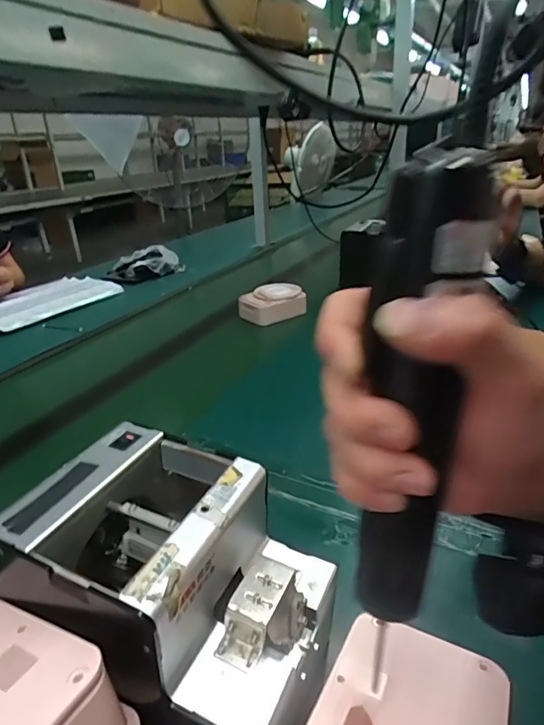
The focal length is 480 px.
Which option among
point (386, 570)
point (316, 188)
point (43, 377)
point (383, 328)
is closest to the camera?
point (383, 328)

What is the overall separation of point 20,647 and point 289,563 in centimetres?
16.6

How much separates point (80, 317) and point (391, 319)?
1005 mm

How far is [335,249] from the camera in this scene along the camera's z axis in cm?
124.9

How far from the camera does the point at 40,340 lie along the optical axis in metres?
0.939

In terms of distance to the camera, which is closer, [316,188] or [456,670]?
[456,670]

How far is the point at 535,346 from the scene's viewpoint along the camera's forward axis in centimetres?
63.5

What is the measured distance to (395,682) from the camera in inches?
11.20

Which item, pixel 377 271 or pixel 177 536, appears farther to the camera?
pixel 377 271

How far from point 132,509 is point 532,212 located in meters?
2.182

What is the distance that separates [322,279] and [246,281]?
21.8 cm

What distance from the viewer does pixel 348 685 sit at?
0.286 metres

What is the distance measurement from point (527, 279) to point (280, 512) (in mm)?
846

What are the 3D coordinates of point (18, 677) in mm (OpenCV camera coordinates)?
(-122, 151, 230)

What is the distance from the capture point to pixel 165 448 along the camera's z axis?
0.350m

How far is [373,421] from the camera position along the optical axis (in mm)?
183

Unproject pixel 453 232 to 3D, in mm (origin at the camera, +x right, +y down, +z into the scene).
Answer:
(60, -43, 158)

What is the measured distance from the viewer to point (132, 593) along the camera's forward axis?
0.771 feet

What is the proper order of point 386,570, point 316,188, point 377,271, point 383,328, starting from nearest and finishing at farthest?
point 383,328
point 386,570
point 377,271
point 316,188

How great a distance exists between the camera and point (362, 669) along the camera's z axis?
0.293 metres

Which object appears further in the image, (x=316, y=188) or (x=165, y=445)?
(x=316, y=188)

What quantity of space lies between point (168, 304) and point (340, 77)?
0.621 m

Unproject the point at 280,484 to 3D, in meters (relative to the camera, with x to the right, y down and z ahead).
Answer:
(0.009, 0.132, 0.518)
